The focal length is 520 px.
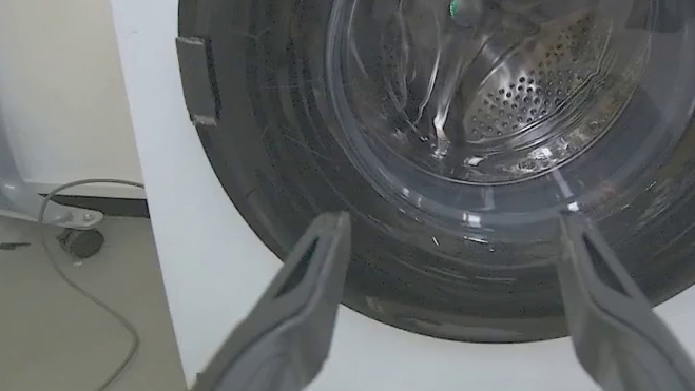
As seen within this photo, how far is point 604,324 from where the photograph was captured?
0.220 ft

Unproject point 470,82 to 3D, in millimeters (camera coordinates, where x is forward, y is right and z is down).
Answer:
(459, 110, -102)

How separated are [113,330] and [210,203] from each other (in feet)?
1.622

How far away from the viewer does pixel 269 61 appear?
0.401m

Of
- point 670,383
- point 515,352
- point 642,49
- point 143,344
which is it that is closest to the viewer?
point 670,383

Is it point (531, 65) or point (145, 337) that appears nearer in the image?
point (531, 65)

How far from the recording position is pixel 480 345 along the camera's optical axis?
1.755ft

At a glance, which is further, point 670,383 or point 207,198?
point 207,198

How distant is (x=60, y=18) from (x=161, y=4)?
2.268 ft

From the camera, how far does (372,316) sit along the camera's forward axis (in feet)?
1.617

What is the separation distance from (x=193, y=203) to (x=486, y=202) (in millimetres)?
264

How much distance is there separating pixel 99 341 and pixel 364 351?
48.3 centimetres

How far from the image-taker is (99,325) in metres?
0.884

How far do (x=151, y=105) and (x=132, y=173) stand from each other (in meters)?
0.709

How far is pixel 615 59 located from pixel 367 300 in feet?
1.025

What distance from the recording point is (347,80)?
0.441 m

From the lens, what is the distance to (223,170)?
43.3cm

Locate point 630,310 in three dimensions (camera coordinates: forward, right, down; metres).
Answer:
(0.066, 0.039, 0.016)

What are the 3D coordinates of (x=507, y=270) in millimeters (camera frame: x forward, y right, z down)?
(462, 146, 71)

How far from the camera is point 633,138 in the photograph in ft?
1.456

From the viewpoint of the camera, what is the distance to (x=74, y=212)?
3.502 feet

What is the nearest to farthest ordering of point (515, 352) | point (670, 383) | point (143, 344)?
1. point (670, 383)
2. point (515, 352)
3. point (143, 344)

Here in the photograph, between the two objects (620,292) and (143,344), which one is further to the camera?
(143,344)
